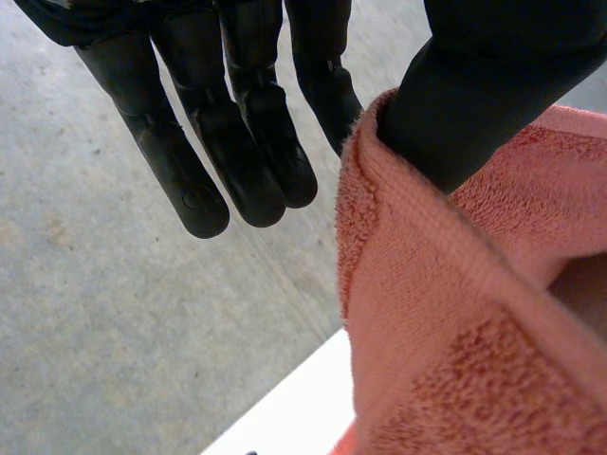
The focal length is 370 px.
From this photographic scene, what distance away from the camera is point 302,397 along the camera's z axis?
0.53 metres

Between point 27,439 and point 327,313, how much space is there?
1.579 ft

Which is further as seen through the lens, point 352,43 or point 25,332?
point 352,43

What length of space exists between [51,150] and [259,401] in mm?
524

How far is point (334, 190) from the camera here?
2.419ft

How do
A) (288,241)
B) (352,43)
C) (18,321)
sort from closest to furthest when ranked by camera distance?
(18,321) < (288,241) < (352,43)

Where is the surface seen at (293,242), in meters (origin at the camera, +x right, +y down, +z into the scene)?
(-0.020, 0.021, 0.692)

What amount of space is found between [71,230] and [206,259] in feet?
0.68

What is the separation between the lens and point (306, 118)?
0.75 meters

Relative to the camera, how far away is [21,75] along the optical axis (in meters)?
0.58

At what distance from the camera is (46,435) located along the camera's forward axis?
517 mm

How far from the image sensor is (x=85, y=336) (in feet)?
1.81

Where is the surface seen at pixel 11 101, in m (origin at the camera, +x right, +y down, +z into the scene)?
(-0.453, -0.200, 0.571)

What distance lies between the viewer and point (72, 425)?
529 millimetres

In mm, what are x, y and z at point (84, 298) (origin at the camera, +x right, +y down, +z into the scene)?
(-333, 102, 561)

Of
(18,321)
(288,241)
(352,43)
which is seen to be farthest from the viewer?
(352,43)

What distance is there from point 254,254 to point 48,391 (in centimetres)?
36.0

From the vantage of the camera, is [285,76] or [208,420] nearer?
[208,420]

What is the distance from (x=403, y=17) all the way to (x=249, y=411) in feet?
3.00

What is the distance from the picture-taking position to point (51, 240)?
55.8 cm

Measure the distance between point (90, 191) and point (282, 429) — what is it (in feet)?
1.51

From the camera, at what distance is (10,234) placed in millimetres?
542

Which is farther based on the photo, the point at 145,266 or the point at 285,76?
the point at 285,76
